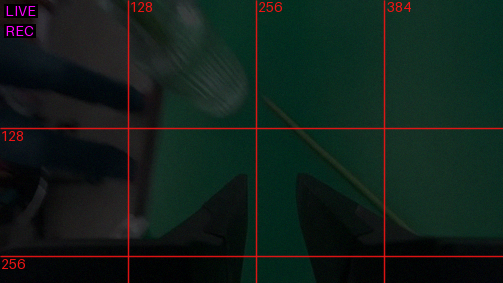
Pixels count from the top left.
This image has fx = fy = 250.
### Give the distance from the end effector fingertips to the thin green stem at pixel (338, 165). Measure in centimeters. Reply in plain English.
The Euclidean distance from the gripper fingertips to the thin green stem at pixel (338, 165) is 11.6 cm.

